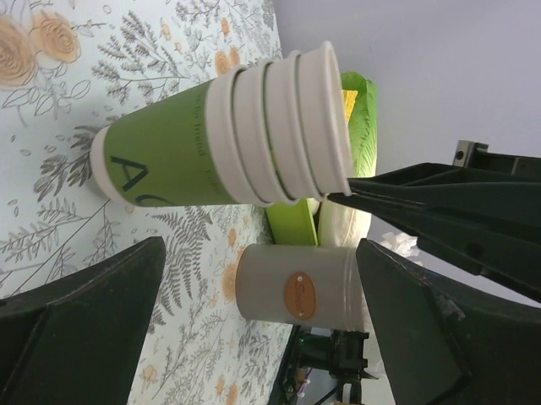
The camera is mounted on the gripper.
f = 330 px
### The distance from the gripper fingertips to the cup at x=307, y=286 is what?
25.5 centimeters

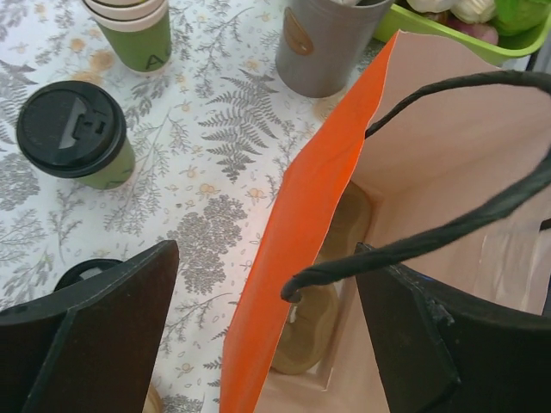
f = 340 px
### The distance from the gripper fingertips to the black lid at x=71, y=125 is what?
23.7 centimeters

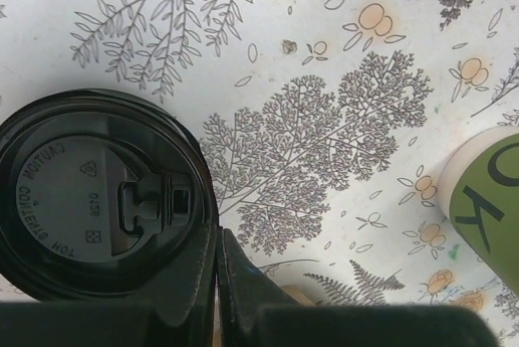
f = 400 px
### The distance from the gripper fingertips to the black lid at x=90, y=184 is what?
5.4 centimeters

